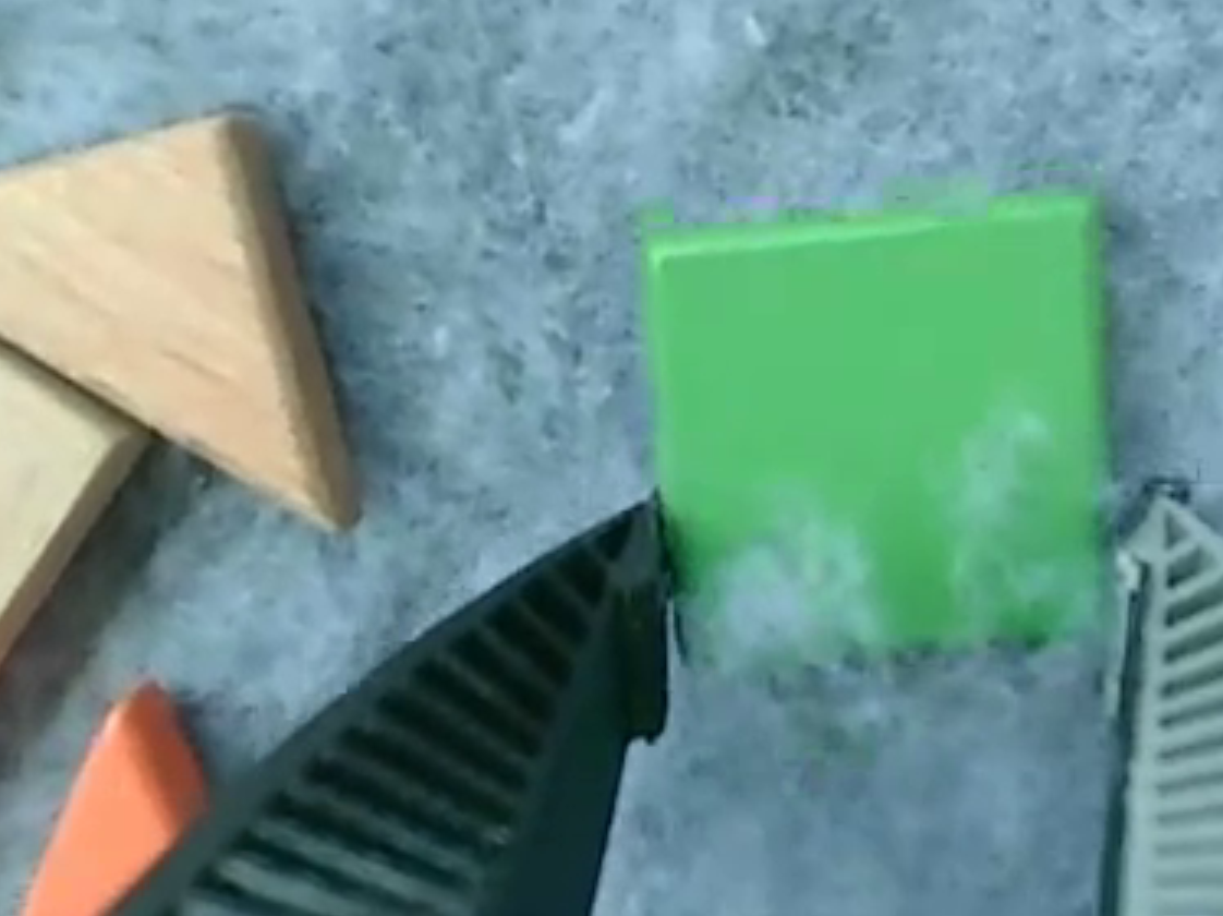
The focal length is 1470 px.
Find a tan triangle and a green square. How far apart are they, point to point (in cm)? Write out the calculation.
Tan triangle: at (132, 263), depth: about 11.1 cm
Green square: at (881, 456), depth: about 12.0 cm
Gap across the image: about 5.9 cm
Depth gap = 12.0 - 11.1 = 0.9 cm
Total distance = sqrt(gap across the image^2 + depth gap^2) = sqrt(5.9^2 + 0.9^2) = 6.0 cm
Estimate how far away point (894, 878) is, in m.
0.125
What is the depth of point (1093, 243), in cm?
11.5
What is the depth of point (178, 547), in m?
0.123
